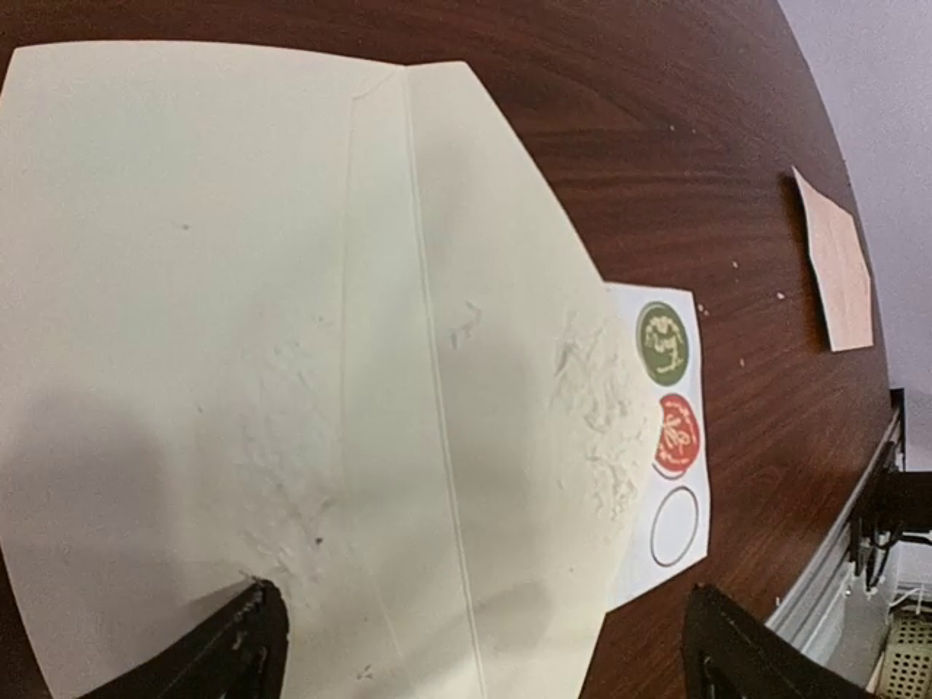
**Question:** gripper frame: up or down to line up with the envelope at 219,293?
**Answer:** up

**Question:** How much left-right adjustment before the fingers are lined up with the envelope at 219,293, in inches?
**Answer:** 2.3 inches to the left

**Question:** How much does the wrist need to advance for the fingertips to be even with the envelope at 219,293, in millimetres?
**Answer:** about 30 millimetres

